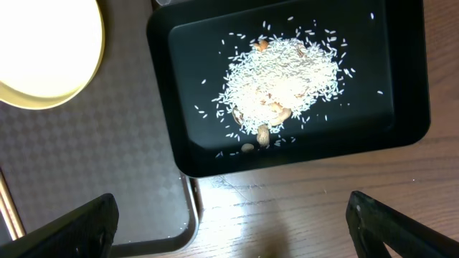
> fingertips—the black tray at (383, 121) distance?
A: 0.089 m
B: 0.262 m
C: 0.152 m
B
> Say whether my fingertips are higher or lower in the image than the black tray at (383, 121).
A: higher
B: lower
B
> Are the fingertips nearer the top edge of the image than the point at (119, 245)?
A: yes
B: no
A
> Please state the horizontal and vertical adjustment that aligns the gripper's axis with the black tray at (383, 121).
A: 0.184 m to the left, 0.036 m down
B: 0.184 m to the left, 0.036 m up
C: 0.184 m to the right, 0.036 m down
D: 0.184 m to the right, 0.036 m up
C
